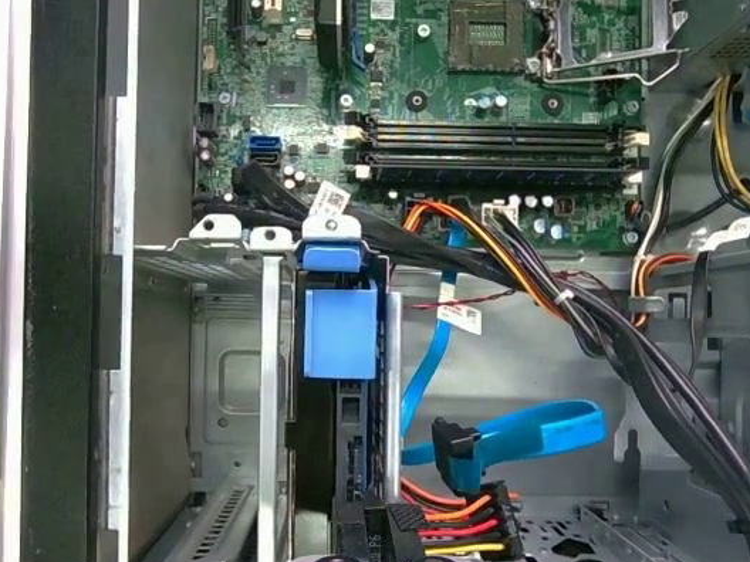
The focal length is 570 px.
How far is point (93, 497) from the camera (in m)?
0.15
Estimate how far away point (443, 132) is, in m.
0.30
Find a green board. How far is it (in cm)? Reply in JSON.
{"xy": [398, 4], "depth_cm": 31.1}
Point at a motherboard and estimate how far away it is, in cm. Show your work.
Pixel: (387, 83)
Opposite edges: (198, 109), (641, 109)
Size in pixels = 641 − 198 = 443 px
Physical size ≈ 24.2 cm
Distance from the camera = focal length × physical size ÷ size in pixels = 570 × 24.2 ÷ 443 = 31.1 cm
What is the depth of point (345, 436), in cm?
17.2
